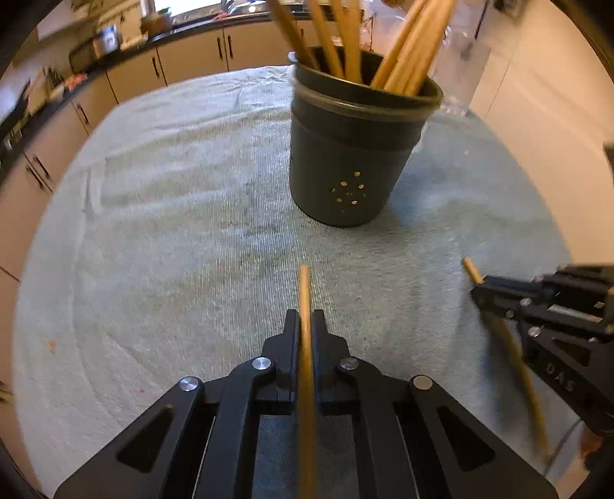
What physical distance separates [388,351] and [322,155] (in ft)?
0.37

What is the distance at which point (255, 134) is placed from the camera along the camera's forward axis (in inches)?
8.09

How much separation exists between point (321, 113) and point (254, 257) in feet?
0.30

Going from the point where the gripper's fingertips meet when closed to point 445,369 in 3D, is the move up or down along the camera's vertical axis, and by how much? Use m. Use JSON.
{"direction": "down", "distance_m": 0.035}

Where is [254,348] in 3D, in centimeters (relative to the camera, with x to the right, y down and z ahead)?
(-2.8, 5.0, 11.9)

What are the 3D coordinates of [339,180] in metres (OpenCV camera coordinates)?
(0.018, -0.040, 0.121)

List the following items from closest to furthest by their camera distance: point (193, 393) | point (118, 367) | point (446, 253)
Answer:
point (193, 393), point (118, 367), point (446, 253)

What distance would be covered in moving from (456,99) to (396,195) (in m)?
0.29

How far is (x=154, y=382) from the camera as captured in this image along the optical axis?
103mm

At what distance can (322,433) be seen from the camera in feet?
0.32

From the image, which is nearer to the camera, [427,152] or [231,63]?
[427,152]

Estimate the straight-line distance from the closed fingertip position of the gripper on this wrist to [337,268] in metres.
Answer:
0.04

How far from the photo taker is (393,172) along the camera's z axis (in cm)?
12.1

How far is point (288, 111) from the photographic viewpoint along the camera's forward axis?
22.8 cm

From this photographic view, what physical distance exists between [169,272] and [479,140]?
40.4 cm

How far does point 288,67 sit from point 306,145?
340 millimetres

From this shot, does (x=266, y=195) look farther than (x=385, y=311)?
Yes

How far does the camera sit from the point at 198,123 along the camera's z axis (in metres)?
0.22

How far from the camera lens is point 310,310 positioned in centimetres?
12.4

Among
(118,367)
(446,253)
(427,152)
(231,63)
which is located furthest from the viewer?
(231,63)

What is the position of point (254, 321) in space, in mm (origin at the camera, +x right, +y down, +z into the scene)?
(-28, 36, 126)

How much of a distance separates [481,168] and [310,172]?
0.751ft

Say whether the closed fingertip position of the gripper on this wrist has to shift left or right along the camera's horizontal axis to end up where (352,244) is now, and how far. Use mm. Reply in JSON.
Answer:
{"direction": "right", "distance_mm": 31}

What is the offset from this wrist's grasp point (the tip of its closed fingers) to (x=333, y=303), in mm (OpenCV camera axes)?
(16, -8, 2)

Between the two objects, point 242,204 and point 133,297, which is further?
point 242,204

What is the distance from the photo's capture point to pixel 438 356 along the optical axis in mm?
118

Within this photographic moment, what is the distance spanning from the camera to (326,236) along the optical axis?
154 millimetres
